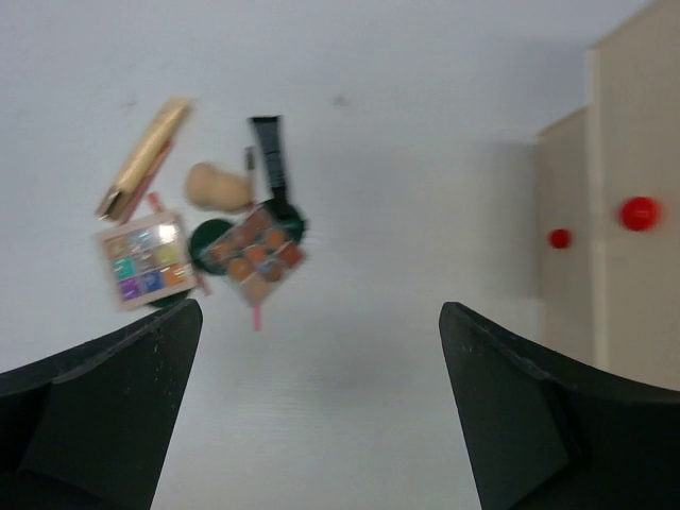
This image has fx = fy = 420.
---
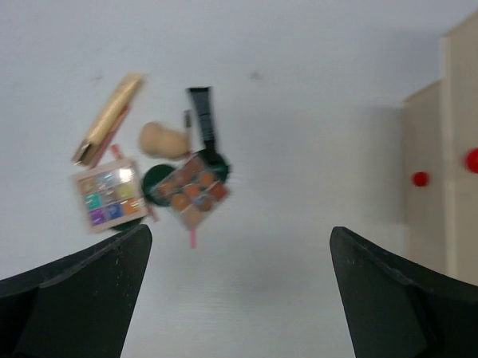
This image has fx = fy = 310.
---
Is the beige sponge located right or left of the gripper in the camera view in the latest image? Left.
